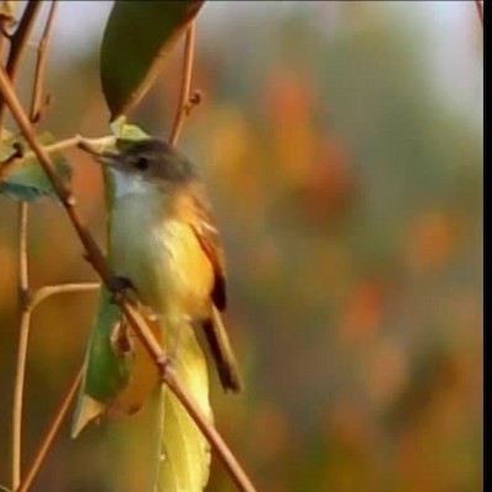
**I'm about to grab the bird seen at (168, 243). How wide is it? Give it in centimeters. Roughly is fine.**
4 centimetres.

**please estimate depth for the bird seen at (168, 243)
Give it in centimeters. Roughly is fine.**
79 centimetres.

